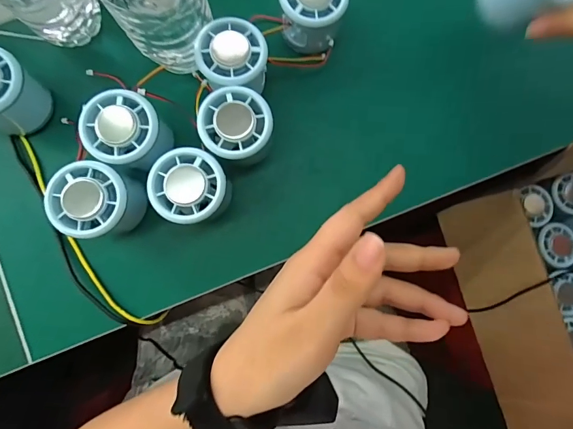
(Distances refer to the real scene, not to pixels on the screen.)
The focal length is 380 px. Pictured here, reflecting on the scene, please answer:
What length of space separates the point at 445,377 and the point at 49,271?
18.58 inches

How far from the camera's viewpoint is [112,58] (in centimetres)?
34.2

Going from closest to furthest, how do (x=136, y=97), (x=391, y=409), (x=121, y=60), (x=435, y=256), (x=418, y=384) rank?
(x=435, y=256), (x=136, y=97), (x=121, y=60), (x=391, y=409), (x=418, y=384)

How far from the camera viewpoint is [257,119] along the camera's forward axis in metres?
0.29

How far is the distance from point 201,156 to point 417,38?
11.26 inches

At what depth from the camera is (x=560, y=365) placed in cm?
43.7

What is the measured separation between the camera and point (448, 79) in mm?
402

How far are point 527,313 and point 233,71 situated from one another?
0.44 meters

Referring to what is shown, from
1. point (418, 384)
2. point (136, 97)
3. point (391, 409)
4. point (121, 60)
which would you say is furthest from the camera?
point (418, 384)

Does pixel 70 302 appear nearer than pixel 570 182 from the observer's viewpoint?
Yes

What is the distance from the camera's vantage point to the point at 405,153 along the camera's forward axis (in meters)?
0.43

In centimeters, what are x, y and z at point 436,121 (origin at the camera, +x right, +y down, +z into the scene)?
(17.3, -10.8, 41.6)

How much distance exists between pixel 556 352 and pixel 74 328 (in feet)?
1.71

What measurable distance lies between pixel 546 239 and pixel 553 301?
0.08 metres

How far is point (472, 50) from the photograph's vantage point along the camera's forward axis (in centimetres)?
38.4

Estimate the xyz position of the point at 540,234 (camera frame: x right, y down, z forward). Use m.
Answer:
(0.331, 0.026, 0.475)

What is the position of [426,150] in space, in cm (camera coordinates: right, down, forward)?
(16.4, -7.5, 42.4)

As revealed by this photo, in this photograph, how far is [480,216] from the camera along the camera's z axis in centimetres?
46.5

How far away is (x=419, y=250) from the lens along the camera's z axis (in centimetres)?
22.3

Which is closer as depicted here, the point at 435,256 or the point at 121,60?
the point at 435,256

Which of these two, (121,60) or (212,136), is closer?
(212,136)

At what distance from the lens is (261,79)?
33.4cm

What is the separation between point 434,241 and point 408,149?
6.08 inches
